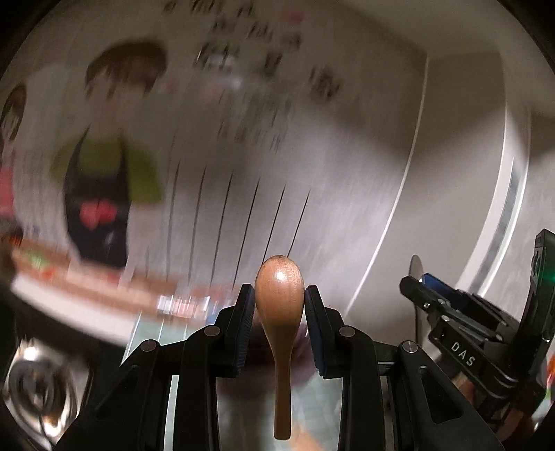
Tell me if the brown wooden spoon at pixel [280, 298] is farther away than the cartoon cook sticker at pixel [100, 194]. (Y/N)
N.
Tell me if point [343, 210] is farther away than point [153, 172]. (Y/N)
Y.
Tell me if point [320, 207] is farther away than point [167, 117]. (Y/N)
Y.
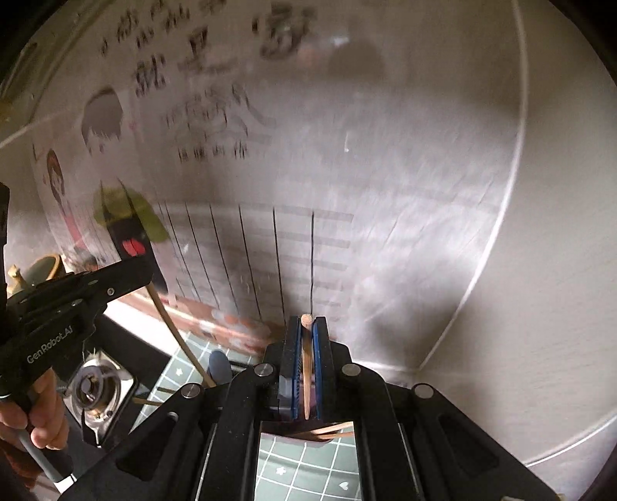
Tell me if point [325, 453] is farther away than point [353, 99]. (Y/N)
Y.
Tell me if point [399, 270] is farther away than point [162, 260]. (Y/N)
N.
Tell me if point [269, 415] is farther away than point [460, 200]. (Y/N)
N.
